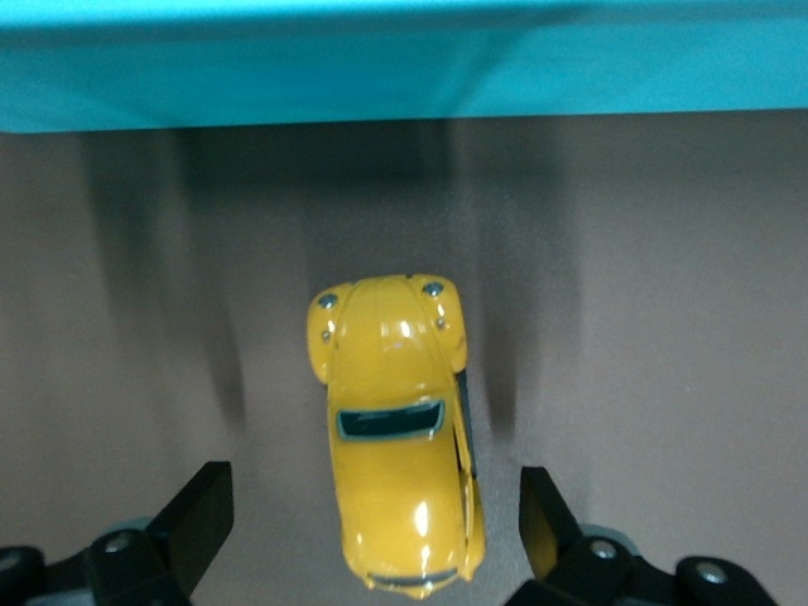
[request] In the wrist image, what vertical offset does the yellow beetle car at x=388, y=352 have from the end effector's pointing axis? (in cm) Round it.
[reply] up 5
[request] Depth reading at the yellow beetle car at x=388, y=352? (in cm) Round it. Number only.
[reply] 14
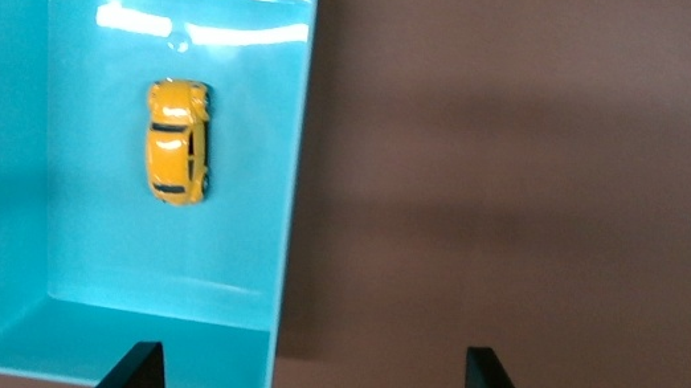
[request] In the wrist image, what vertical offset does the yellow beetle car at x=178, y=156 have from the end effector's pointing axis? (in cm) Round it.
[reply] up 6
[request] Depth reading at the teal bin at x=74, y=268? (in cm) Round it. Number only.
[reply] 47
